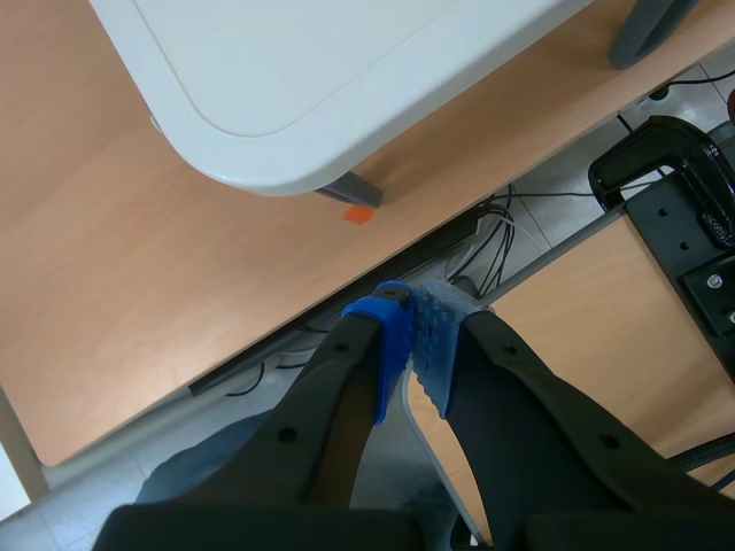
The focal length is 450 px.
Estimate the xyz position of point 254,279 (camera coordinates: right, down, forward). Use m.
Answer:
(-0.116, -0.006, 0.449)

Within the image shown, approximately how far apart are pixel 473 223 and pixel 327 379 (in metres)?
0.515

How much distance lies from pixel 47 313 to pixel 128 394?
5.41 inches

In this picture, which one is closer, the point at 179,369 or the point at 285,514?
the point at 285,514

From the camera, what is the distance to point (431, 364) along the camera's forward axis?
12.0 centimetres

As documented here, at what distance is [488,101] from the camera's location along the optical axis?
15.12 inches

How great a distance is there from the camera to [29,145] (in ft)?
1.664

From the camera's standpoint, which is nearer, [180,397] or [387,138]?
[387,138]

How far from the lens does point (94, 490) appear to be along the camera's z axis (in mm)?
1334

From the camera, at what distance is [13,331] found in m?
0.527

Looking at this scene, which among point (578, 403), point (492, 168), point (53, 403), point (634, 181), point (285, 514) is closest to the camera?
point (285, 514)

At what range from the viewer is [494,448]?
9.1 cm

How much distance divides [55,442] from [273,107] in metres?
0.532

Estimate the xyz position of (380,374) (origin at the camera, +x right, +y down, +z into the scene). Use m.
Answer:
(0.002, 0.021, 0.108)

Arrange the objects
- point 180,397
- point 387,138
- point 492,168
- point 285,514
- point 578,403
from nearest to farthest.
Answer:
point 285,514, point 578,403, point 387,138, point 492,168, point 180,397

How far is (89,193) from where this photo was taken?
1.615 feet

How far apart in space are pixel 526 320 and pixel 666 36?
0.773 ft

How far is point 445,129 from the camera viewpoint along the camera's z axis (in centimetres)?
39.4

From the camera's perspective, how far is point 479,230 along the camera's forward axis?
1.014 meters

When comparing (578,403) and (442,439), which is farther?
(442,439)

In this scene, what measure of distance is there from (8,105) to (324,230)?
40.9 centimetres

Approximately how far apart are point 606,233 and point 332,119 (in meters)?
0.267

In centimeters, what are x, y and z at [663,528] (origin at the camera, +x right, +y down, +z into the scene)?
(3.0, 2.5, 4.6)
